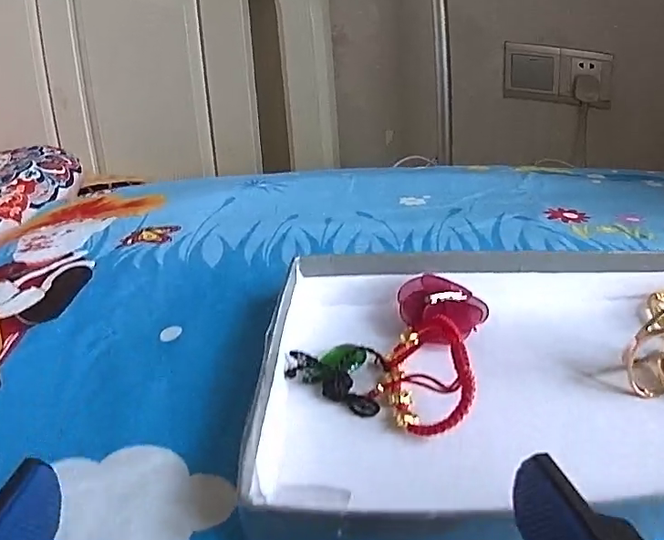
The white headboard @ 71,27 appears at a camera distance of 85.3 cm.
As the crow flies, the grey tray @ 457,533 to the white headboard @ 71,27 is 99.5 cm.
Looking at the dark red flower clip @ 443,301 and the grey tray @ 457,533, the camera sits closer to the grey tray.
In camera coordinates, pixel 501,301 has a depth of 30.2 cm.
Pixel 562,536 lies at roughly 8.9 cm from the camera.
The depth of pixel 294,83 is 81.5 cm.
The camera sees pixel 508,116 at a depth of 83.6 cm.
